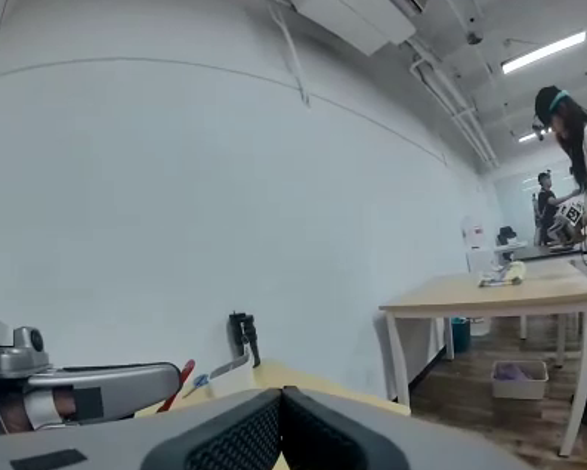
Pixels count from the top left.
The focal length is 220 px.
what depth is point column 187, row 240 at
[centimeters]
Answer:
73.0 centimeters
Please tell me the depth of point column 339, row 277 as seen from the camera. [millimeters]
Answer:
1083 millimeters
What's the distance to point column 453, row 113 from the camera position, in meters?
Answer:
2.653 meters
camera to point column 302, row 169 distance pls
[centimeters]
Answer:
114.7 centimeters
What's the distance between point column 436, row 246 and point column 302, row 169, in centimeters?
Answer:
159.0 centimeters
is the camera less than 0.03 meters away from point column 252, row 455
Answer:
No
